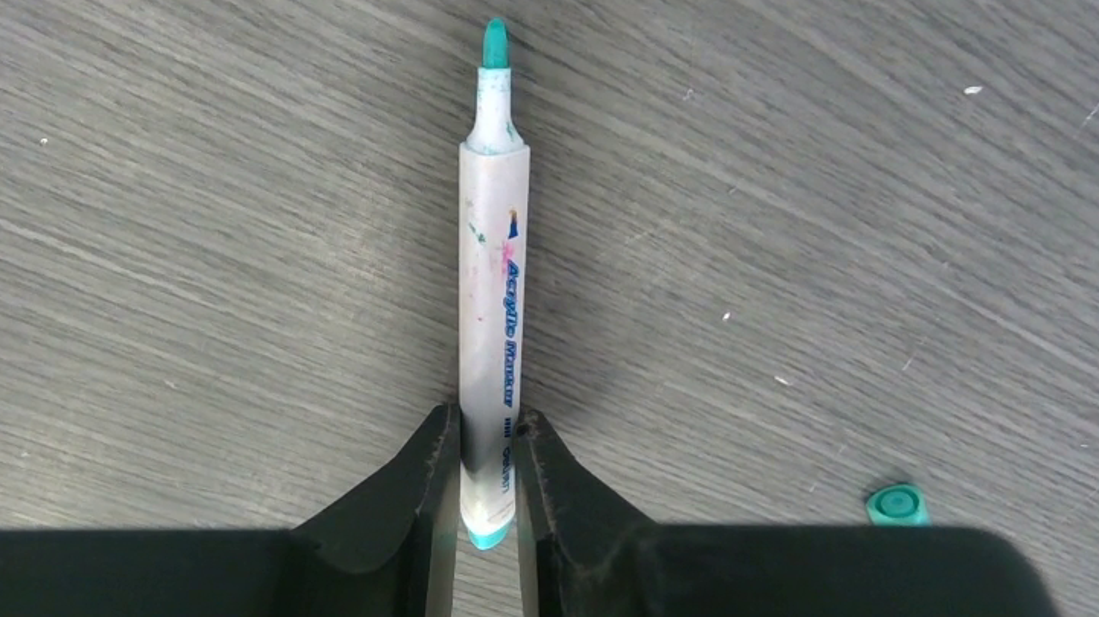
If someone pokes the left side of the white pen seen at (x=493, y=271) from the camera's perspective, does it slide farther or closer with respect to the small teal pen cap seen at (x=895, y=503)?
closer
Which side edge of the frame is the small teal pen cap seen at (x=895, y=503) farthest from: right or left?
left
